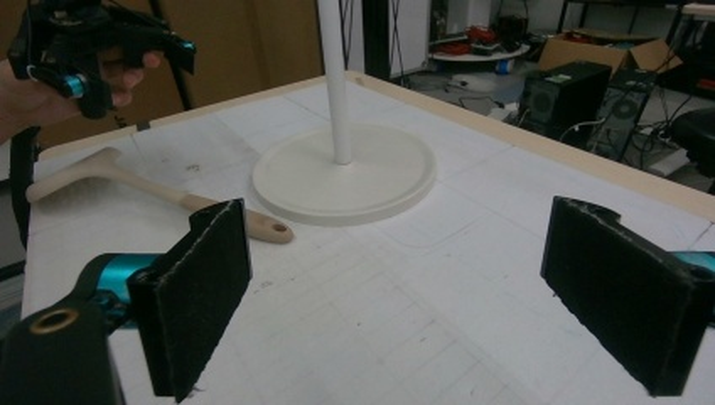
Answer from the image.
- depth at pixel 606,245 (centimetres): 8
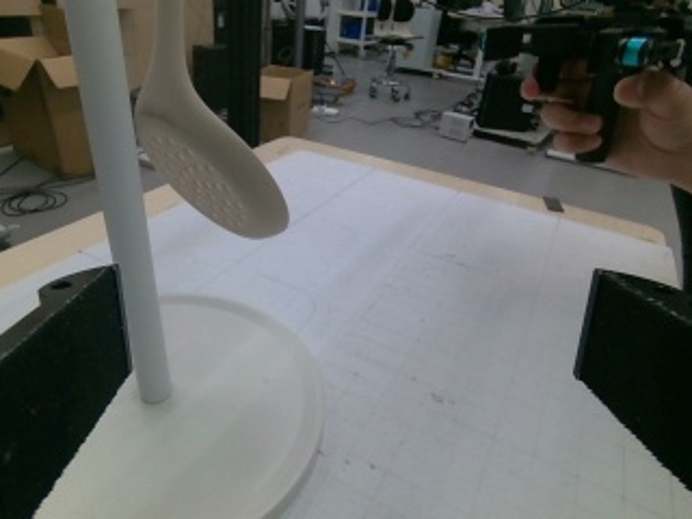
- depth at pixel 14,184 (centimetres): 194
